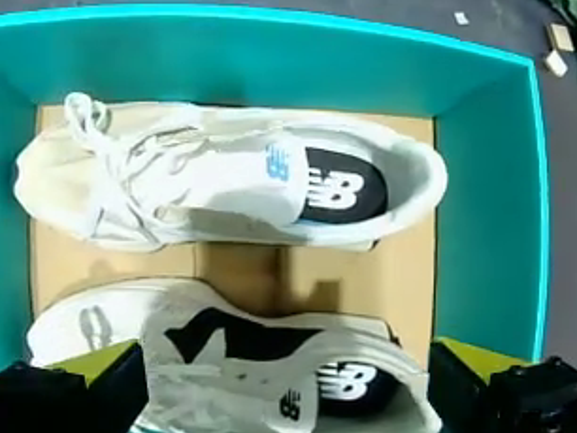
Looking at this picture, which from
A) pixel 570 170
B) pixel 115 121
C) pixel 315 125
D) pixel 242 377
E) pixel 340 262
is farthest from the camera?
pixel 570 170

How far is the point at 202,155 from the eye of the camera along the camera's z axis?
223 millimetres

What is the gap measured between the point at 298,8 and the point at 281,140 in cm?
110.1

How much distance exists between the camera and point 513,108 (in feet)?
0.775

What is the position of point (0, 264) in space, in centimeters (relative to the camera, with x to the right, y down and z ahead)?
(-20.5, 3.6, 23.1)

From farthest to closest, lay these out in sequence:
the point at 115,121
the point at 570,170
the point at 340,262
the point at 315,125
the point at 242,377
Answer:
the point at 570,170, the point at 340,262, the point at 115,121, the point at 315,125, the point at 242,377

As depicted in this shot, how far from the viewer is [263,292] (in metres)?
0.315

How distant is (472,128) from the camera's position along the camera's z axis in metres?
0.286

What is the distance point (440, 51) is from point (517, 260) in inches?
5.70

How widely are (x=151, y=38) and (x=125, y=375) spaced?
0.179 m

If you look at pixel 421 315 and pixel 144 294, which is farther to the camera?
pixel 421 315

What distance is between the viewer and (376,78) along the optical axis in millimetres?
258

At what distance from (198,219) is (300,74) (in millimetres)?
117

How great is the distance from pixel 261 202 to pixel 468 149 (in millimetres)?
176

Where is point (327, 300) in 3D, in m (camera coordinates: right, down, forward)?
(0.032, 0.069, 0.324)

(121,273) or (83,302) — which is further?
(121,273)

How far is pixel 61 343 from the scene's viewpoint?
9.23 inches

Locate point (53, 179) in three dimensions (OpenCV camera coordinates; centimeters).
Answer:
(-15.4, -2.3, 23.0)

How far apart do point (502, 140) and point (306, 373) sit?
0.204 metres

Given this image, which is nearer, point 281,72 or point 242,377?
point 242,377

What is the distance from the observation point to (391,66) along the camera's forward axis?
0.237m

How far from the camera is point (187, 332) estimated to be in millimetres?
248

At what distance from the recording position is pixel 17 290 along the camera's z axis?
25.6 centimetres
